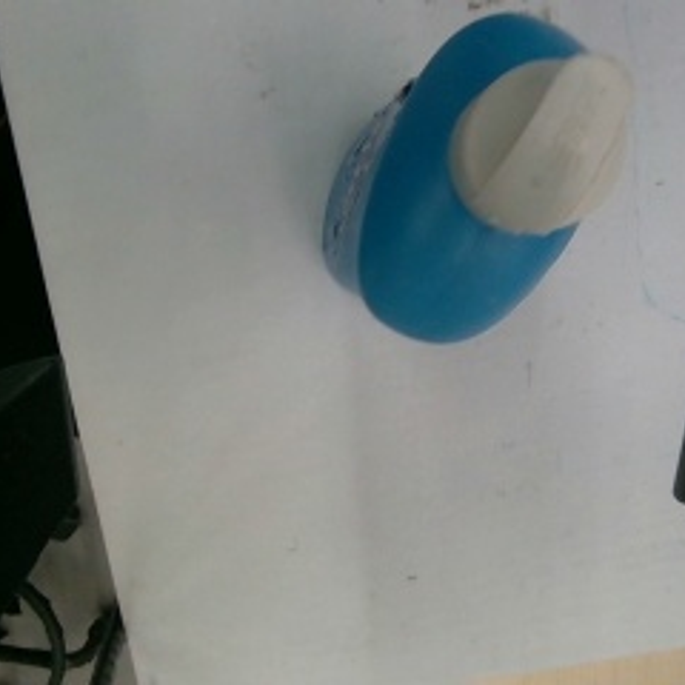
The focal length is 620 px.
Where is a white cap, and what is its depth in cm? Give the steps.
Location: (540, 127)
Edges: (452, 144), (623, 144)
Size in the image = 623 - 452 = 171 px
True size ≈ 3.1 cm
Distance from the camera = focal length · true size / size in the image = 620 · 3.1 / 171 = 11.2 cm
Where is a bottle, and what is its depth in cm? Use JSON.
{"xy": [483, 164], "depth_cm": 11.9}
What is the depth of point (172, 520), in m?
0.33
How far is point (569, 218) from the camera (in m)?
0.12
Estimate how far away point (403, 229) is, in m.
0.15
